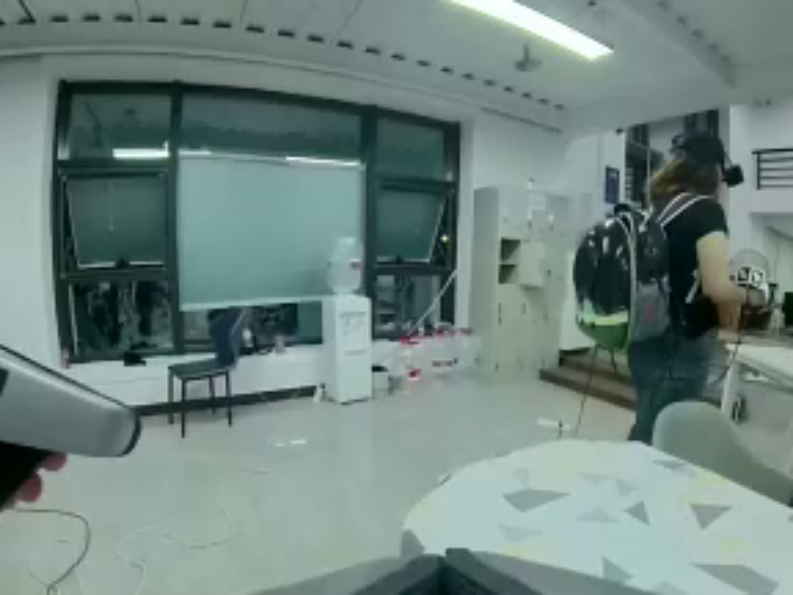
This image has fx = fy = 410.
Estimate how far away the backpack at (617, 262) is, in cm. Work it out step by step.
Real size ~ 28.2 cm
Edges: (579, 252), (667, 275)
Apparent size = sqrt((667 - 579)**2 + (275 - 252)**2) = 91 px
Depth = focal length * real size / apparent size = 410 * 28.2 / 91 = 127.1 cm
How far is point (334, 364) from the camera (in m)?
3.175
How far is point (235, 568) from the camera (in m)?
1.417
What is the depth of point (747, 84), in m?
2.563
